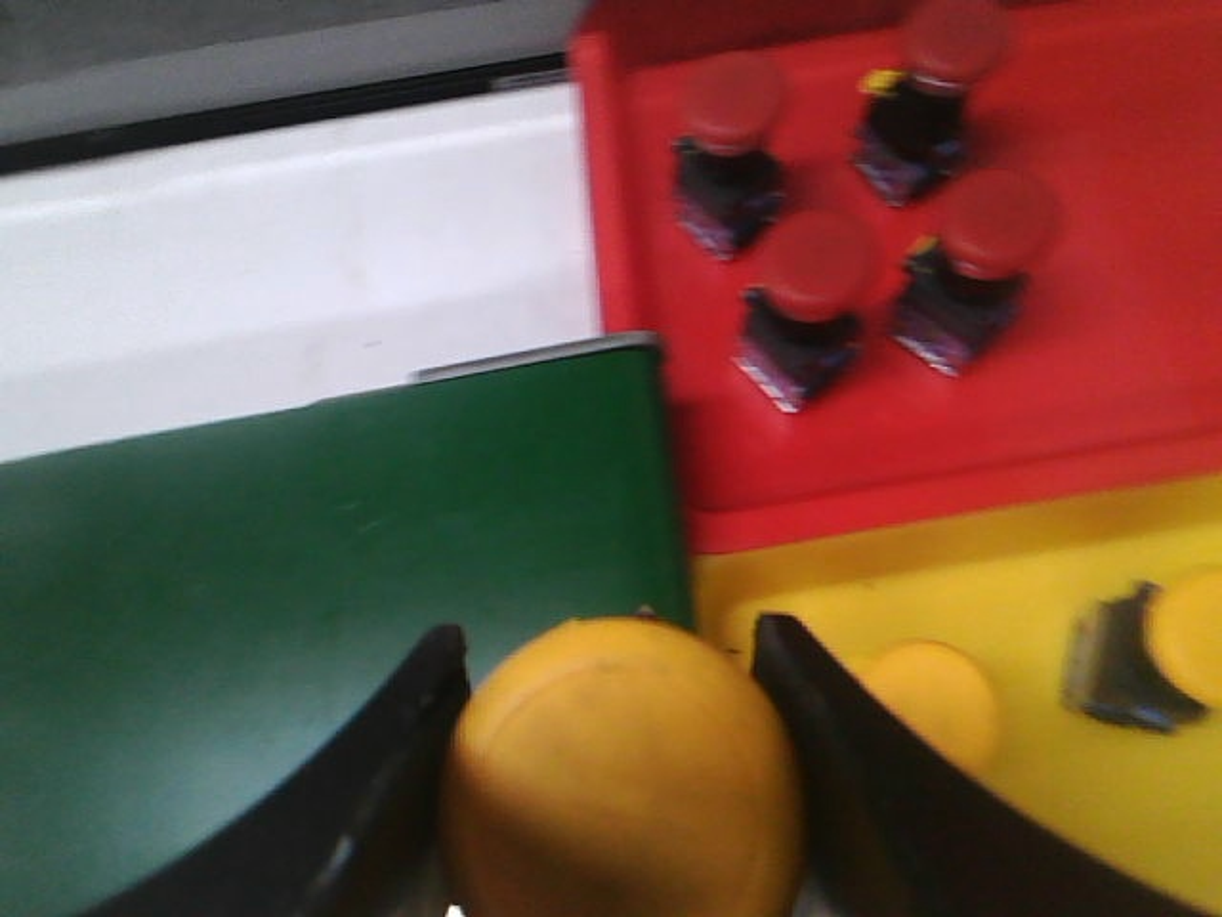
<question>To tow the yellow button @ (1186, 612) over to the red button @ (732, 100), which way should the robot drag it, left or right? Answer in JSON.</question>
<answer>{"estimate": "left"}</answer>
<question>If a text caption were centered exactly between the yellow button @ (1186, 612) and the red button @ (732, 100), on which side of the caption would the yellow button @ (1186, 612) be: right or left? Answer in JSON.</question>
<answer>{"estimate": "right"}</answer>
<question>Is a leftward sweep from the image centre the one that risks meeting the red tray @ (1096, 396)? Answer in JSON.</question>
<answer>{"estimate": "no"}</answer>
<question>If each half of the frame held a separate inventory, which half's inventory, left or right, would be missing the yellow tray @ (995, 583)? Answer in JSON.</question>
<answer>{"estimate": "left"}</answer>
